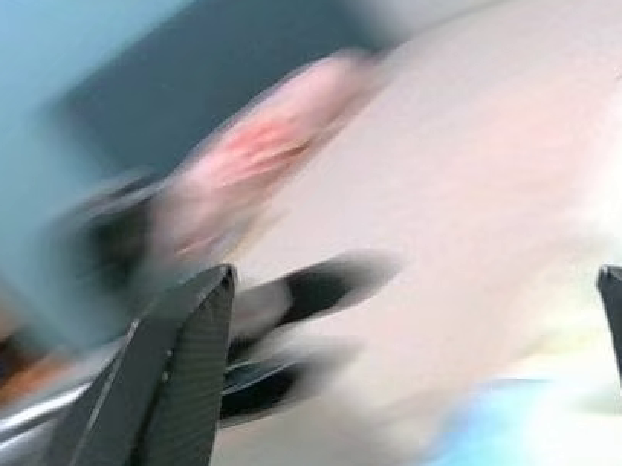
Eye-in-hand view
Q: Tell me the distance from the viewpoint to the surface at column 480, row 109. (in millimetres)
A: 833 millimetres
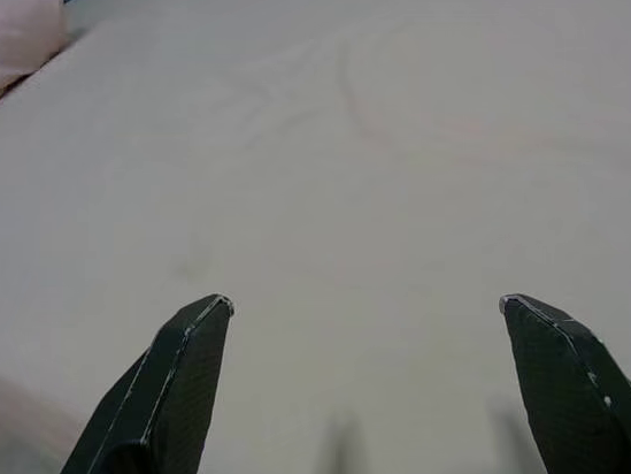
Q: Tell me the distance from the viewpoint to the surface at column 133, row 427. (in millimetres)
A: 68 millimetres
